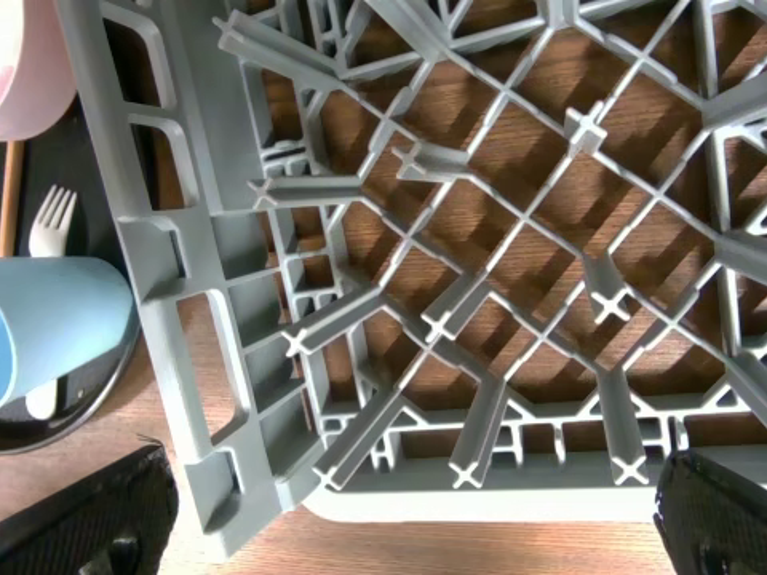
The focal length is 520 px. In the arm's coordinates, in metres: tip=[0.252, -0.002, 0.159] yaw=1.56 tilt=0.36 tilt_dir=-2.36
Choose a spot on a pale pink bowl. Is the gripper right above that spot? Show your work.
Pale pink bowl: at (0, 37)
Spot straight below the gripper: (504, 306)
Error right in the picture ~ -0.295 m
Error up in the picture ~ 0.141 m
Picture right, in the arm's axes = (cos(yaw), sin(yaw)) = (cos(1.56), sin(1.56)) = (0.011, 1.000)
Picture up, in the arm's axes = (-sin(yaw), cos(yaw)) = (-1.000, 0.011)
Move = error right * picture right + error up * picture up = -0.295 * (0.011, 1.000) + 0.141 * (-1.000, 0.011) = (-0.144, -0.293) m
Target = tip + move = (0.252, -0.002) + (-0.144, -0.293) = (0.108, -0.295) m
Distance to move = sqrt((-0.144)**2 + (-0.293)**2) = 0.326 m
Lined up (within 0.02 m)? 0.326 >= 0.02, so no
